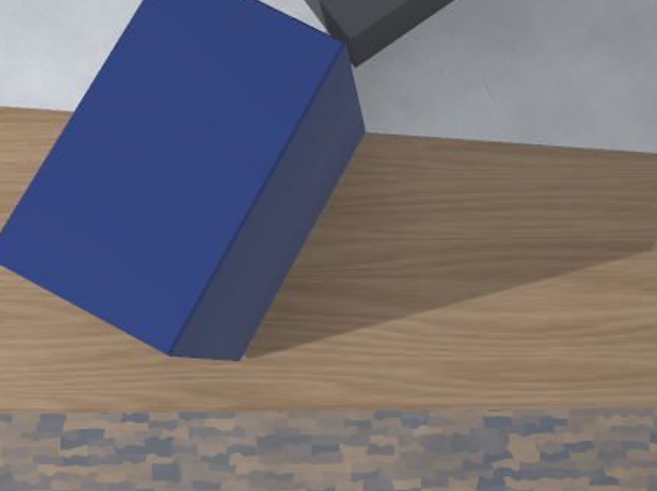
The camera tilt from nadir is 10 deg.
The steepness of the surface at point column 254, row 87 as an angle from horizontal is 0 deg.
